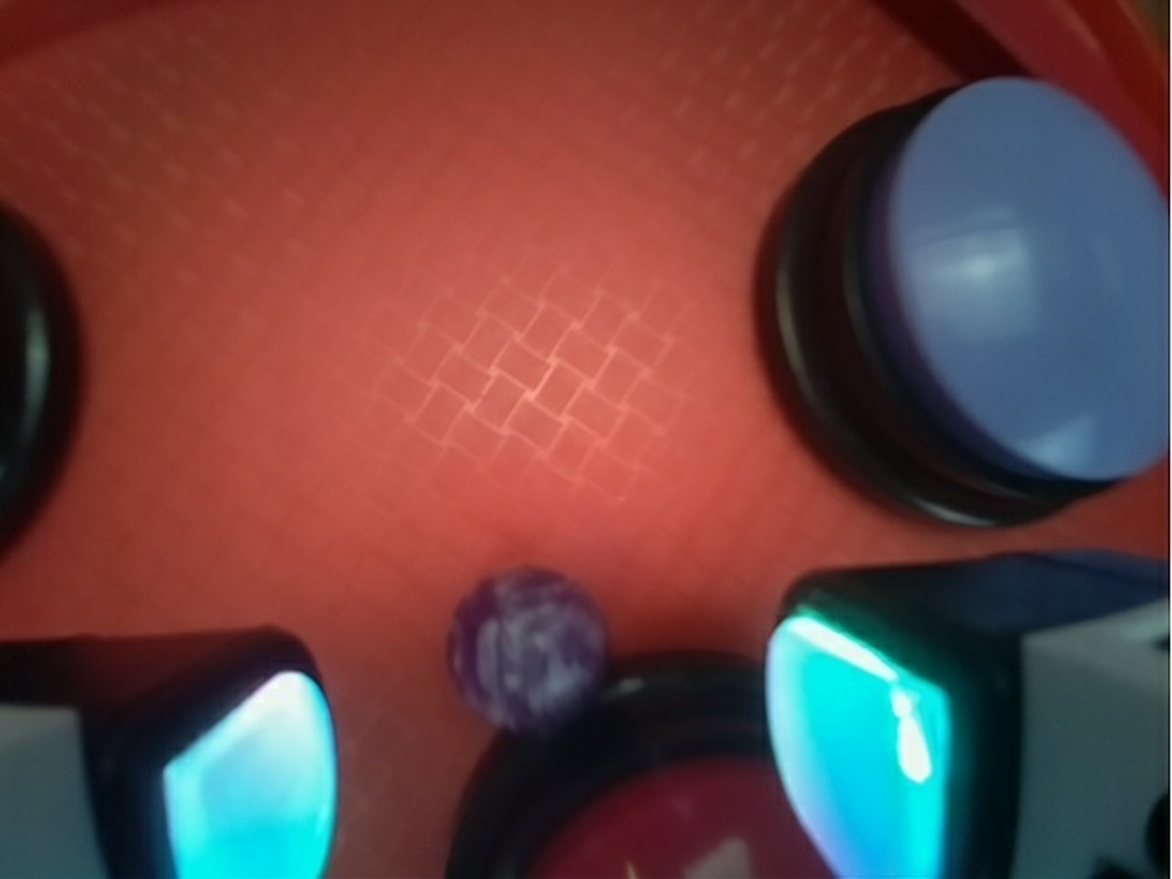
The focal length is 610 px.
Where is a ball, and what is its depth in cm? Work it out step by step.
Position in the image: (526, 640)
Edges: (528, 568), (528, 731)
Apparent size = 731 - 568 = 163 px
True size: about 2.4 cm
Depth = focal length * true size / apparent size = 610 * 2.4 / 163 = 9.0 cm
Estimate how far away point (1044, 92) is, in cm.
9.7
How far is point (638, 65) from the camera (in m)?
0.124
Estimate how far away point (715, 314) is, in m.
0.120
